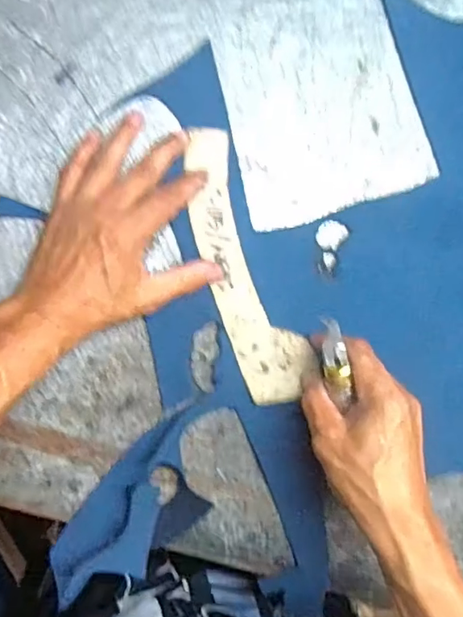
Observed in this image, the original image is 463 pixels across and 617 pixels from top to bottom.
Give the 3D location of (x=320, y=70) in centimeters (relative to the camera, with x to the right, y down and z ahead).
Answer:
(6.8, -18.2, 41.3)

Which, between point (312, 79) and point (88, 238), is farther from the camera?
point (312, 79)

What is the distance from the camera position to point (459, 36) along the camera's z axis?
42.6 cm

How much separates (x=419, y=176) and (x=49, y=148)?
281mm

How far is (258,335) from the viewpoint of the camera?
41.3 cm

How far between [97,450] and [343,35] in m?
0.365

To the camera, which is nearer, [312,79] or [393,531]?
[393,531]

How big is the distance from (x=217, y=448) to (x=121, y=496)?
0.078 m

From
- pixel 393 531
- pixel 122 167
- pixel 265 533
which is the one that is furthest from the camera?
pixel 265 533

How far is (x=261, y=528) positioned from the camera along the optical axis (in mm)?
418

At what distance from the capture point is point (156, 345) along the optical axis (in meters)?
0.406

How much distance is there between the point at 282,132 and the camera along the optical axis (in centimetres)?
41.3

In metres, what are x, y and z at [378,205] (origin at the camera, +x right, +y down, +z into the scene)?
(0.115, -0.081, 0.425)

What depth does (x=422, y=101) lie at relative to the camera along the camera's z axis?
1.389 ft

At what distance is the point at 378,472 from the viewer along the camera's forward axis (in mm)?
333

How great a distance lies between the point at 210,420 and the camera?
412 mm

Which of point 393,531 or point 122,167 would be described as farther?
point 122,167

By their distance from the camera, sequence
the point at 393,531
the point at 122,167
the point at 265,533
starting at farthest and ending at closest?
the point at 265,533 > the point at 122,167 > the point at 393,531

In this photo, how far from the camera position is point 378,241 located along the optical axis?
0.427 m

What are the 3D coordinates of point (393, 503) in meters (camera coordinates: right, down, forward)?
(0.098, 0.118, 0.328)

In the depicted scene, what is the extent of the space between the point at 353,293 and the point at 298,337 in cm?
5.7

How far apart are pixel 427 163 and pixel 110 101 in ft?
0.807

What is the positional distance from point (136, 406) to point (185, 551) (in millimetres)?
115
